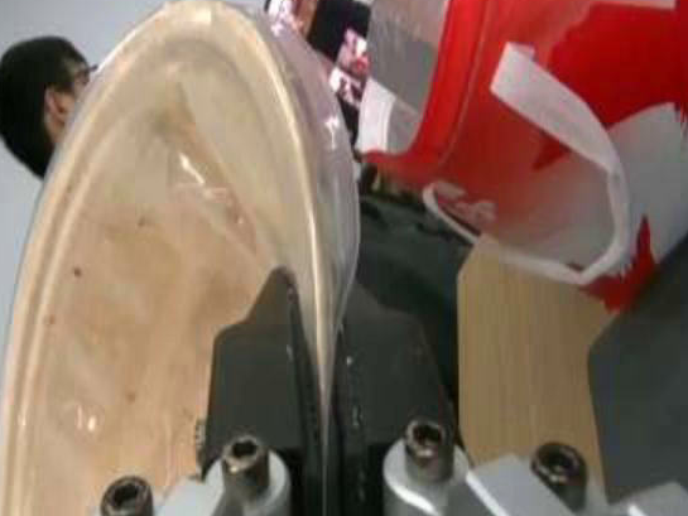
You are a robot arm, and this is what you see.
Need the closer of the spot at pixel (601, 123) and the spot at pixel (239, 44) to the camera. the spot at pixel (239, 44)
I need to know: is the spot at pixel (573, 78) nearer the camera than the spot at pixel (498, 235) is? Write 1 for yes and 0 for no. 1
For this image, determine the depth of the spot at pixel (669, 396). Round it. roughly 0.53 m
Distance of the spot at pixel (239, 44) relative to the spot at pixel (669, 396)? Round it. roughly 0.50 m
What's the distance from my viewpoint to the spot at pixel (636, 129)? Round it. roughly 0.45 m
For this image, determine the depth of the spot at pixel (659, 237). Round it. roughly 0.53 m
